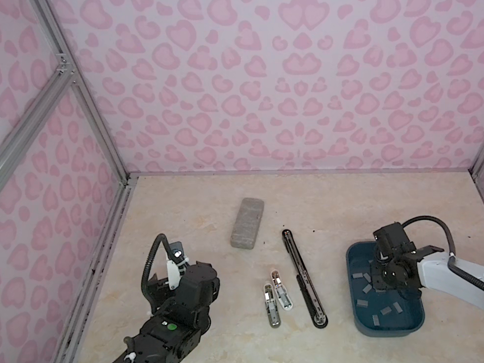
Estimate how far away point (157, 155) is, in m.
1.216
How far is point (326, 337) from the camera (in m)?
0.891
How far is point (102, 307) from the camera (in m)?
0.950
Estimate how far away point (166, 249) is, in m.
0.674
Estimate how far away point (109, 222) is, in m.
1.168
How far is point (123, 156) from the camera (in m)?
1.216
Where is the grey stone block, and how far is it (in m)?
(246, 229), 1.051 m
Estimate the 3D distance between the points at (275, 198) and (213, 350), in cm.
49.6
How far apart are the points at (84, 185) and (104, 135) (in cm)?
17.1
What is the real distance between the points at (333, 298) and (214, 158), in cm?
60.0
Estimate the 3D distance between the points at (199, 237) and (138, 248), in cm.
17.6
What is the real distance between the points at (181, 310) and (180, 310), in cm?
0.1
